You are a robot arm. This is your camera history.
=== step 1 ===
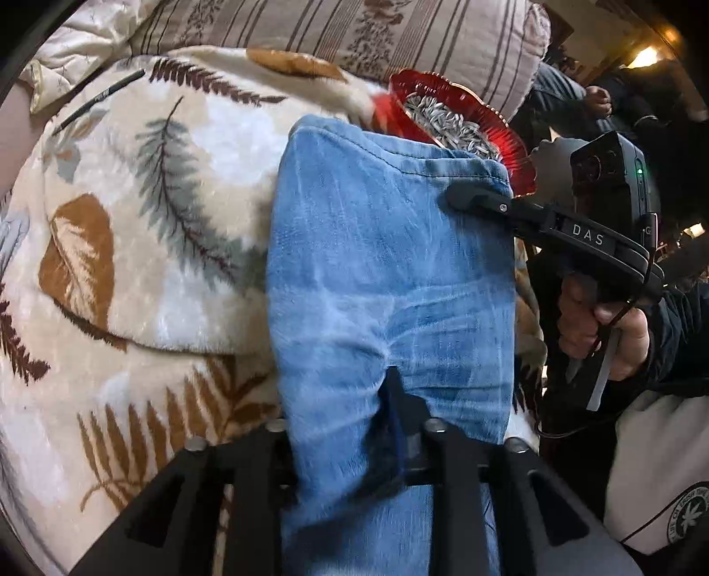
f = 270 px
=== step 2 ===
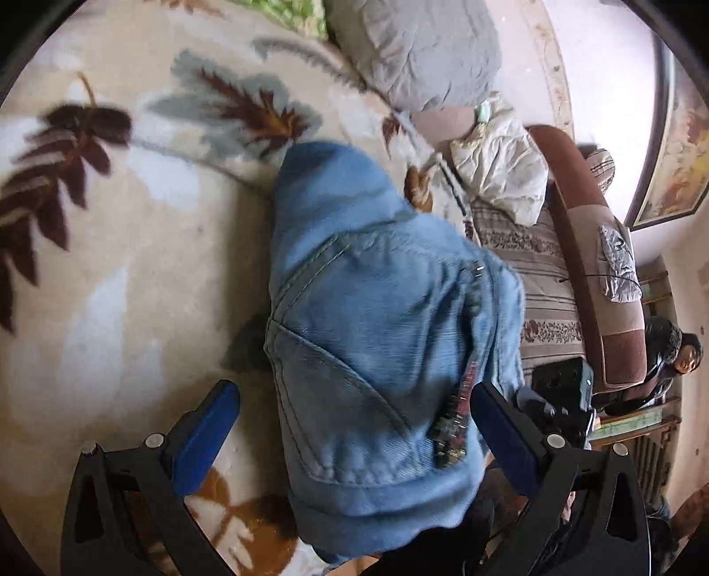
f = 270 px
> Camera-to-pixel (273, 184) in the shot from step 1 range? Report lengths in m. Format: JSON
{"answer_m": 0.190}
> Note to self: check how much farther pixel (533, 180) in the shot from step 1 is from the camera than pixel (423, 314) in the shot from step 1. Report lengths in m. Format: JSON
{"answer_m": 0.099}
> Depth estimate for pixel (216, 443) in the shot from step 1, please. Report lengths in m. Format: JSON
{"answer_m": 0.131}
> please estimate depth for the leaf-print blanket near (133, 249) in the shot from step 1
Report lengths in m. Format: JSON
{"answer_m": 0.142}
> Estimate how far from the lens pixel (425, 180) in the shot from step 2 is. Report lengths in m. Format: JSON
{"answer_m": 0.403}
